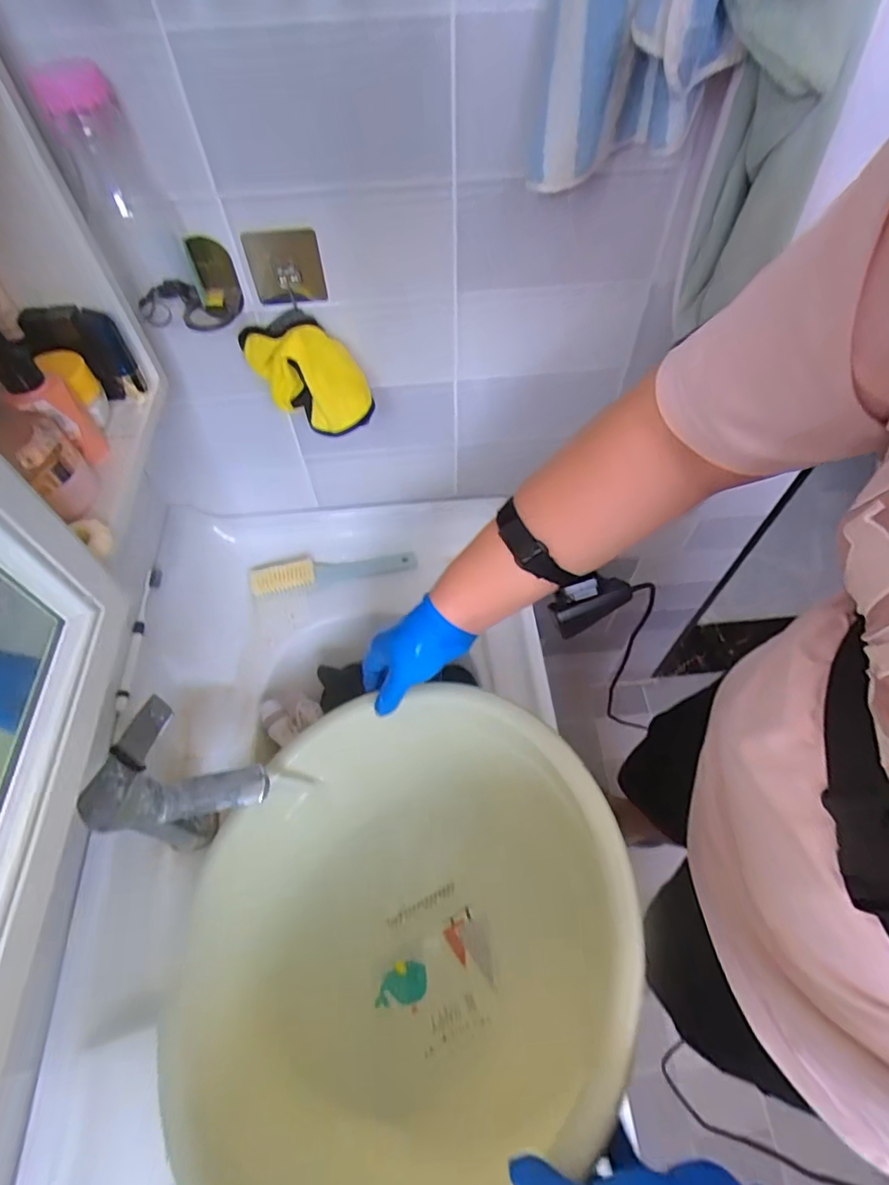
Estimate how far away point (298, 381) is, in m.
0.552
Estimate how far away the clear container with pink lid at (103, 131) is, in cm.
41.4
